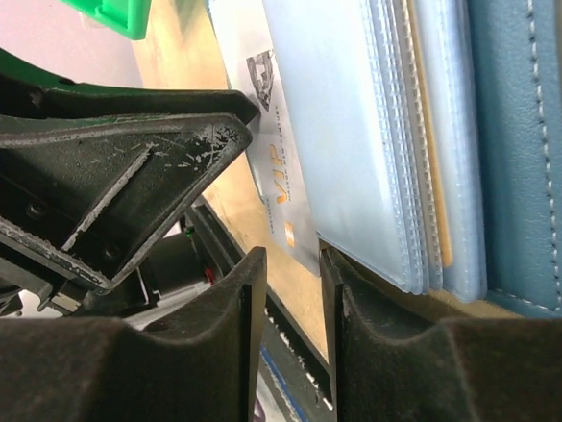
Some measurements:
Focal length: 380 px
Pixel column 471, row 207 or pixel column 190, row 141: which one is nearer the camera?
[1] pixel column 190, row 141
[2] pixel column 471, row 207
2
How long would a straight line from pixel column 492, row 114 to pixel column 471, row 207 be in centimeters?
1.6 centimeters
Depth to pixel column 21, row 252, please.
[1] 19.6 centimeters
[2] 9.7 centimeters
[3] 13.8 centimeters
3
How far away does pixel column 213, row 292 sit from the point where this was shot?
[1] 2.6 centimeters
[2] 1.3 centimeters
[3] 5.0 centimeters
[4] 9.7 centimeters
4
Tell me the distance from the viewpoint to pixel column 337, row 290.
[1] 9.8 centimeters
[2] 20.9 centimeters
1
